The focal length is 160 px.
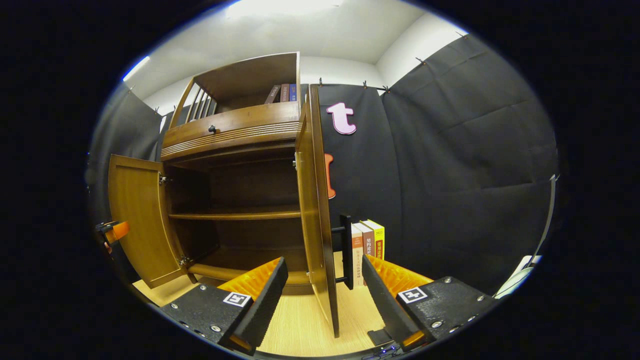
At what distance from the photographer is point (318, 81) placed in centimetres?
114.0

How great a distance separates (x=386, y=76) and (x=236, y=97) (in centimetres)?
162.4

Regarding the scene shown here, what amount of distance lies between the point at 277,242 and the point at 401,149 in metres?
1.08

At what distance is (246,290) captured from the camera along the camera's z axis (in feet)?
0.27

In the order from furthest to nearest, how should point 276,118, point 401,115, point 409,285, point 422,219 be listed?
point 401,115
point 422,219
point 276,118
point 409,285

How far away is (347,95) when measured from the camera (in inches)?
43.99

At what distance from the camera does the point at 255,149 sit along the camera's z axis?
46.4 centimetres

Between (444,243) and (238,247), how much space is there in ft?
3.96

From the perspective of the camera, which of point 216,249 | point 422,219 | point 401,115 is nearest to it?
point 216,249

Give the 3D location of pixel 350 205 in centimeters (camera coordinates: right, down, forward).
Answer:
(19.6, 16.1, 103.2)

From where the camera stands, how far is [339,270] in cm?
68.3

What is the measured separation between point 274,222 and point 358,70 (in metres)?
1.79

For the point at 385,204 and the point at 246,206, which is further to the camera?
the point at 385,204

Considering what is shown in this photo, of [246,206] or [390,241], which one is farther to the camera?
[390,241]

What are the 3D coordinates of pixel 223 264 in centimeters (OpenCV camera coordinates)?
(-47.1, 44.4, 56.8)

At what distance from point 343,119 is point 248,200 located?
89.3 cm

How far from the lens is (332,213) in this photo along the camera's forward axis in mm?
1022

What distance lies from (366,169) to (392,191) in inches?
10.21

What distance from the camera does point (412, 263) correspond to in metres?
0.85

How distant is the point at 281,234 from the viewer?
0.83 m

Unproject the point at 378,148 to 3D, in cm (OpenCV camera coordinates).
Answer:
(41.1, -29.0, 106.9)

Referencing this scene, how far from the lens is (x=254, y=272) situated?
108 millimetres

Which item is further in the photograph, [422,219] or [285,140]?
[422,219]
